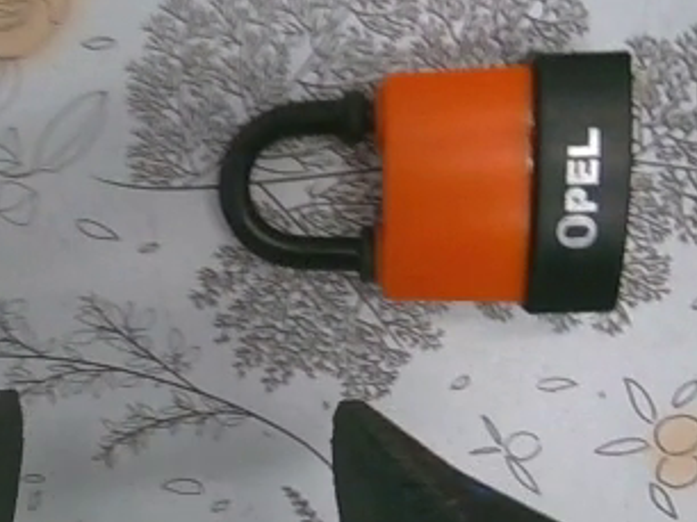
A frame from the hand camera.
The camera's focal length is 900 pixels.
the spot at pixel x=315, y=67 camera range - 178 millimeters
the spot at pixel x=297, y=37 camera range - 176 millimeters
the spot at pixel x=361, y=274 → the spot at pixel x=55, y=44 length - 76 millimeters
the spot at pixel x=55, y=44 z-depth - 172 millimeters
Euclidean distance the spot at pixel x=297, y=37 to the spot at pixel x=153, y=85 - 29 millimeters
